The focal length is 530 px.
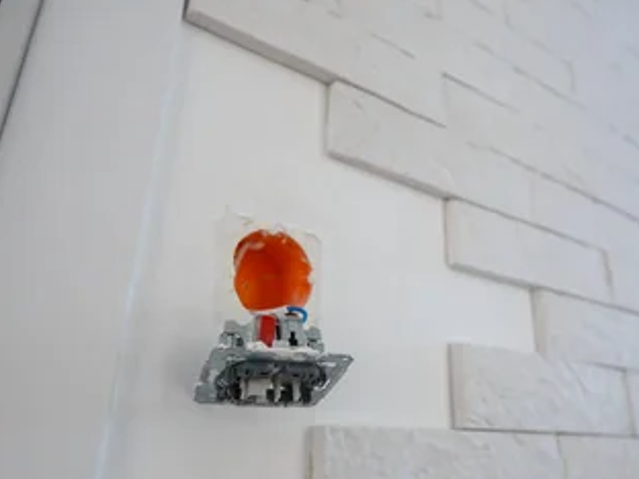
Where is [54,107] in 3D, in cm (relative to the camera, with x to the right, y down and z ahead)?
(-17, -8, 33)

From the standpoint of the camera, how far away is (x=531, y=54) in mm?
704

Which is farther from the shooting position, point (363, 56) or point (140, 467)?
point (363, 56)

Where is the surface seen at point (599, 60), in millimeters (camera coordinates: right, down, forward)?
(461, -295, 838)

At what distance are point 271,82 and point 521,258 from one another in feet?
1.04

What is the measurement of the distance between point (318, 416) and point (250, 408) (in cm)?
5

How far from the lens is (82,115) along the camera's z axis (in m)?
0.34

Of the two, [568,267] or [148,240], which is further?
[568,267]

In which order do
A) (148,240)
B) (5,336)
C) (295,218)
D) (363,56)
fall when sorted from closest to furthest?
(5,336)
(148,240)
(295,218)
(363,56)

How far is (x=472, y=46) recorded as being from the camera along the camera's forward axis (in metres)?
0.62

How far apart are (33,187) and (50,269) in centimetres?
5

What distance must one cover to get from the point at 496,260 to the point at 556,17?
0.48m

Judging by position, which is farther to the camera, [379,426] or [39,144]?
[379,426]

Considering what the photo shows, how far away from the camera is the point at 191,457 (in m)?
0.33

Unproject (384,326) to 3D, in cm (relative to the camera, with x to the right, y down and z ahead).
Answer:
(5, 7, 43)

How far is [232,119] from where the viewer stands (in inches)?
16.3

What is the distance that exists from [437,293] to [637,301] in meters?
0.38

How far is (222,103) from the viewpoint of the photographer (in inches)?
16.3

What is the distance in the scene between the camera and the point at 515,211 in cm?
57

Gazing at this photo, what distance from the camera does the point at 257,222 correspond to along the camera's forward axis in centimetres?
39

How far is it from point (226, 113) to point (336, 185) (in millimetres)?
108

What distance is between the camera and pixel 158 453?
1.05 ft

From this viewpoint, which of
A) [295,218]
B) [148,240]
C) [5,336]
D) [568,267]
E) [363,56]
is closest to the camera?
[5,336]
